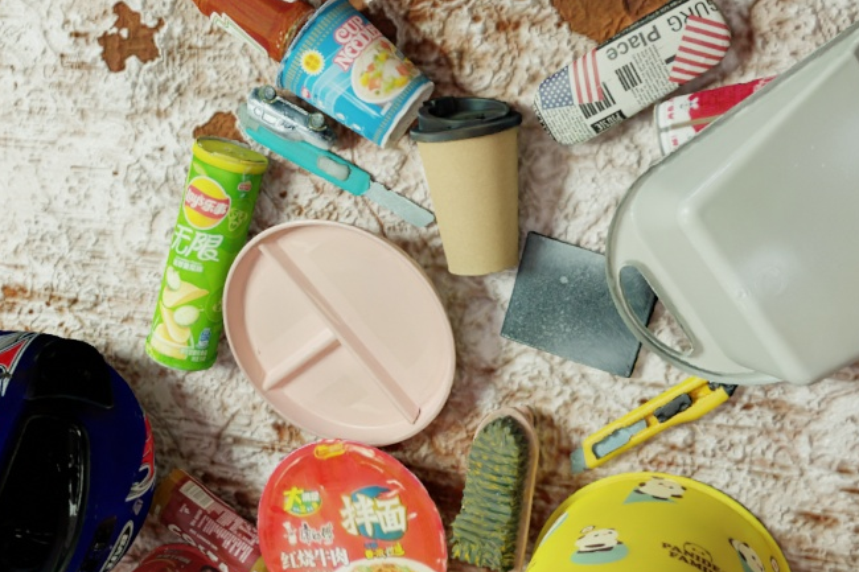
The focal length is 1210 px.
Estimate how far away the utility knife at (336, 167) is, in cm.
110.2
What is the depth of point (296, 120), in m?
1.073
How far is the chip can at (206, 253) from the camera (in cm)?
114.6
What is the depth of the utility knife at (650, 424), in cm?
102.2
